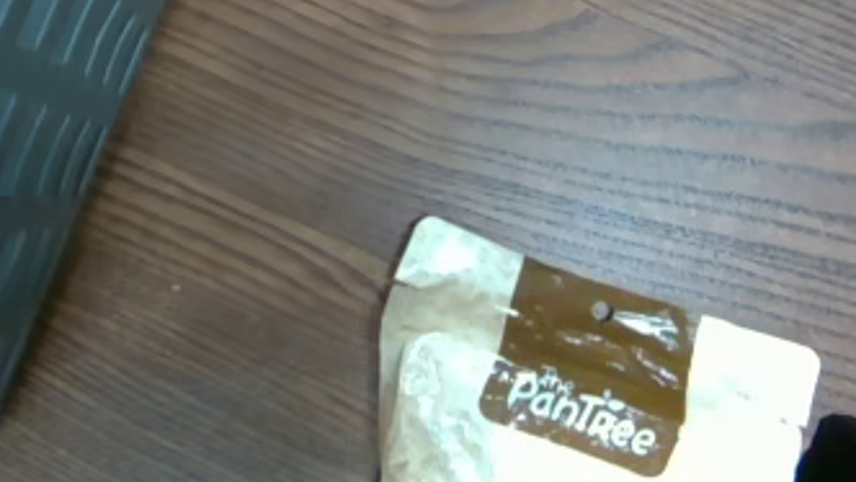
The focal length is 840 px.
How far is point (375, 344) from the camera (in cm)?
32.3
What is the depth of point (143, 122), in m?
0.333
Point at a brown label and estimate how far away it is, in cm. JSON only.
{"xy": [589, 380], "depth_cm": 30.2}
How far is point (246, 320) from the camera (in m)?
0.326
